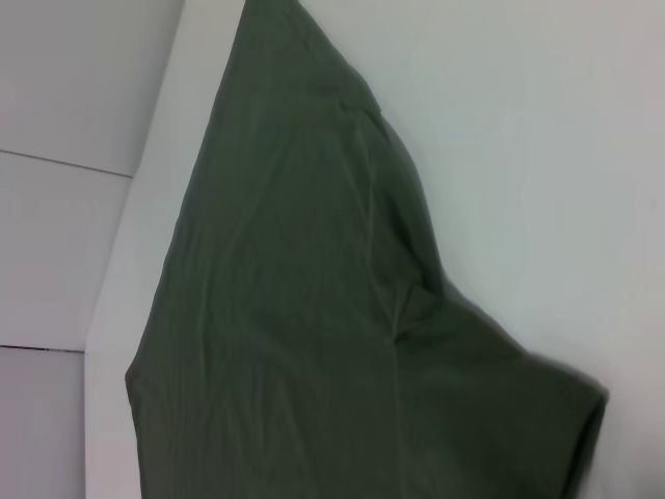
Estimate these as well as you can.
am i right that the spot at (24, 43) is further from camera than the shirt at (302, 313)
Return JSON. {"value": true}
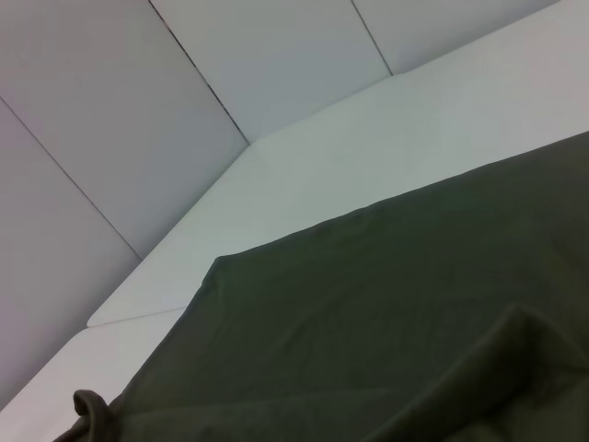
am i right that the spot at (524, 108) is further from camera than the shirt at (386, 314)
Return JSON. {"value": true}
